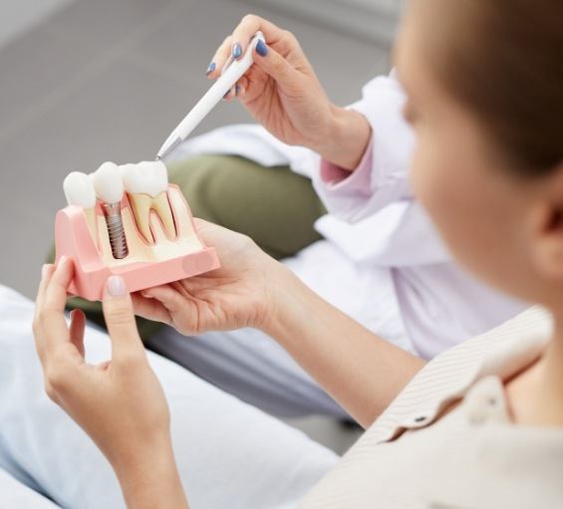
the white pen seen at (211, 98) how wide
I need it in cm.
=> 0.9 centimetres
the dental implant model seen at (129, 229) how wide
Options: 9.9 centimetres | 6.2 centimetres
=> 9.9 centimetres
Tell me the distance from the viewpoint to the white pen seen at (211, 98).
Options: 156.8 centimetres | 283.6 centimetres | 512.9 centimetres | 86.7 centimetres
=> 86.7 centimetres
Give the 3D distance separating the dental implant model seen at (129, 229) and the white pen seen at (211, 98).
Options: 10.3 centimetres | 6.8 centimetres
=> 10.3 centimetres
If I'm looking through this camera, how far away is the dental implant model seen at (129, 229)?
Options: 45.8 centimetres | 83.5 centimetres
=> 83.5 centimetres
